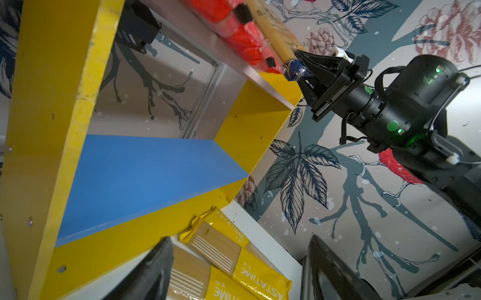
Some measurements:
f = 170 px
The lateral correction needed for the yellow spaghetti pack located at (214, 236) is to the left.
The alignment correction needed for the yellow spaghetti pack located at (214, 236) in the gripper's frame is 0.064 m to the left and 0.322 m down.
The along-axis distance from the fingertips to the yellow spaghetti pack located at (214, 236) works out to 0.246 m.
